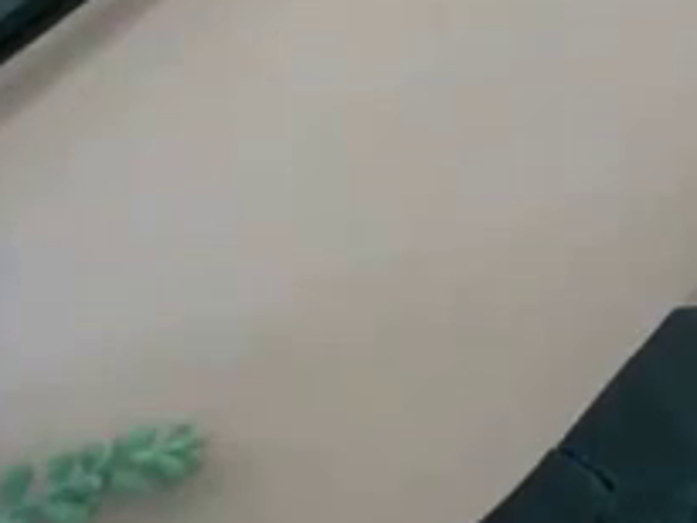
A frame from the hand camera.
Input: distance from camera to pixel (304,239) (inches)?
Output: Around 16.1 inches.
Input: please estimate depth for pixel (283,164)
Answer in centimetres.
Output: About 41.7 centimetres from the camera.
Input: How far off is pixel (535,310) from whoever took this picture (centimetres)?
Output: Estimated at 39.6 centimetres.
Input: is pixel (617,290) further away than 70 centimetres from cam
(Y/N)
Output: N
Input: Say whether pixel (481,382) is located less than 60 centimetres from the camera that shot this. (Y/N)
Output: Y
